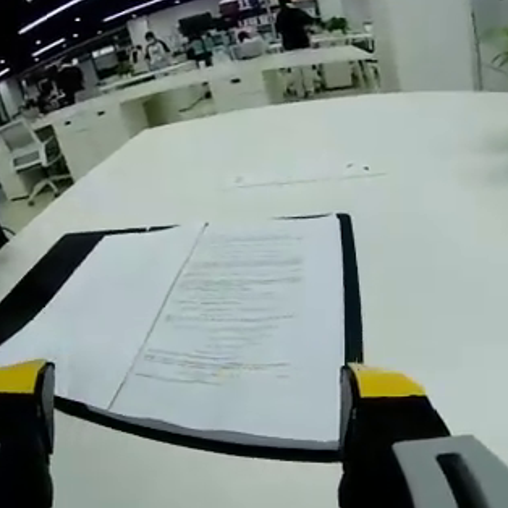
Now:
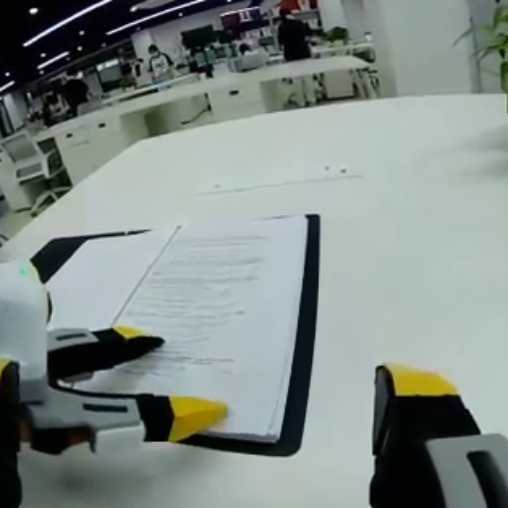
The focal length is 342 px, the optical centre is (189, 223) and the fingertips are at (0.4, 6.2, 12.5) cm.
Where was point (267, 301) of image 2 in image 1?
[313, 304]
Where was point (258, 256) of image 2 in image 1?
[296, 257]
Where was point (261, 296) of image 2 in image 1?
[306, 299]
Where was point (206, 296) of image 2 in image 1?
[248, 299]
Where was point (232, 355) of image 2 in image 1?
[285, 359]
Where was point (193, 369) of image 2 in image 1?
[245, 375]
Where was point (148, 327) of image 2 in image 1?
[189, 331]
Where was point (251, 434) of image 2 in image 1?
[310, 441]
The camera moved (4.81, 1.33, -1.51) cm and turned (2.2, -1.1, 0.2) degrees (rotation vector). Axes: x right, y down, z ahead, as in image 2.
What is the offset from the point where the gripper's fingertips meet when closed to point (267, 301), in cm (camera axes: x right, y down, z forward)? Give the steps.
Same point in image 1: (313, 304)
Lens distortion: too large to triangulate
Depth ~ 30.8 cm
Right of the camera ~ 7.3 cm
Down from the camera ~ 7.3 cm
Offset = (right, down, depth) - fingertips = (7.3, 7.3, 30.8) - (0.4, 6.2, 12.5) = (6.9, 1.1, 18.3) cm
Between the fingers? no
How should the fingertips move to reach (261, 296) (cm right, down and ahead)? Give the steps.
Same point in image 1: (306, 299)
Lens distortion: too large to triangulate
Depth ~ 31.5 cm
Right of the camera ~ 6.8 cm
Down from the camera ~ 7.0 cm
Offset = (right, down, depth) - fingertips = (6.8, 7.0, 31.5) - (0.4, 6.2, 12.5) = (6.4, 0.8, 19.0) cm
Between the fingers? no
